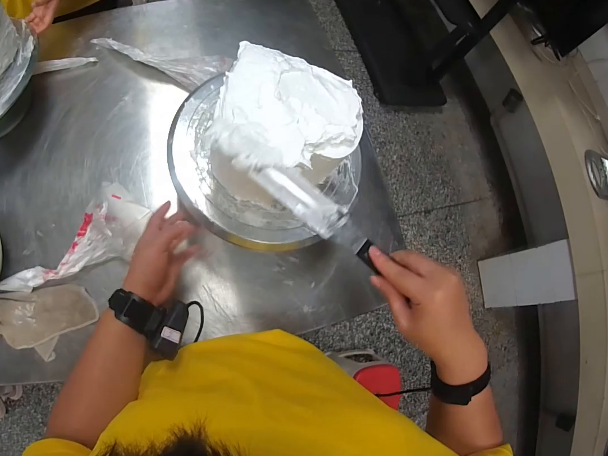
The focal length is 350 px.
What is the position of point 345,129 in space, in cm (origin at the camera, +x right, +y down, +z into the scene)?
(5.2, -11.5, 39.7)

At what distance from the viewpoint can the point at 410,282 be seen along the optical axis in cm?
29.3

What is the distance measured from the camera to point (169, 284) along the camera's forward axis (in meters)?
0.394

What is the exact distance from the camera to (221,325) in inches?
21.19

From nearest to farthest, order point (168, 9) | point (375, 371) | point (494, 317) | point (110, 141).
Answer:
point (110, 141) → point (168, 9) → point (375, 371) → point (494, 317)

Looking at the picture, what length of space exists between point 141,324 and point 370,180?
1.638 feet

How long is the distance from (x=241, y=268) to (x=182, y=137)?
0.785 feet

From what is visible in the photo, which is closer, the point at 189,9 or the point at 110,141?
the point at 110,141

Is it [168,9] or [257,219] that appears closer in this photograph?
[257,219]

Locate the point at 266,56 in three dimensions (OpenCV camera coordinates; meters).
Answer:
(-0.040, -0.211, 0.385)

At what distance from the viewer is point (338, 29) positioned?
5.576 feet

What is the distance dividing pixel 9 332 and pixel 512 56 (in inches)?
72.23

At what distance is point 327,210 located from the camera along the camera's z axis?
1.120ft

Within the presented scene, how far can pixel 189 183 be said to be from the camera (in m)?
0.444

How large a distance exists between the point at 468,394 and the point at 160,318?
35.2 centimetres

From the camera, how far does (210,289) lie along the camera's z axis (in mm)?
550

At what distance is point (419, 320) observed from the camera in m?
0.283

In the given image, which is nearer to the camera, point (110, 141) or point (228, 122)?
point (228, 122)

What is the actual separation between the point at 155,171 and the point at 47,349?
374 mm

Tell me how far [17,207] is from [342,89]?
0.582 metres

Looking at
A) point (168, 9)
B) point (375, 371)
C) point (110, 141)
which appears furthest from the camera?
point (375, 371)

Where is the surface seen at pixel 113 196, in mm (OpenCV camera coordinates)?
(-284, -47, 460)

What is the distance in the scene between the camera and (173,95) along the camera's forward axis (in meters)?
0.603
